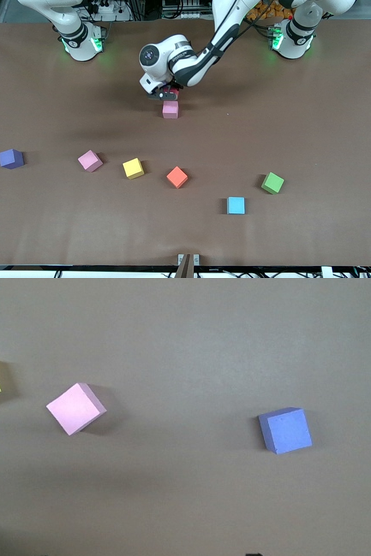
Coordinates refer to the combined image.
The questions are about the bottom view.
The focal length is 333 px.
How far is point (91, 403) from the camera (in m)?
0.517
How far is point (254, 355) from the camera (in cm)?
56.2
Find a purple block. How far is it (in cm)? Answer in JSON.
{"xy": [284, 429], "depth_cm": 52.1}
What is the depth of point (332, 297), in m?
0.546
